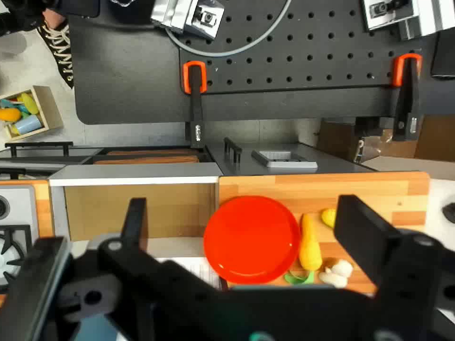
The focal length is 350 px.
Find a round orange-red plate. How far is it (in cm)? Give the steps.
Location: (252, 231)
Edge pixels: (204, 240), (299, 240)
Span in pixels = 299 - 204 = 95 px
Actual span ≈ 18.5 cm
Distance = focal length · actual span / span in pixels = 350 · 18.5 / 95 = 68.2 cm
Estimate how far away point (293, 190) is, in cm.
66.7
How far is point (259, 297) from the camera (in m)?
0.09
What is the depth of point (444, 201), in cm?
141.3
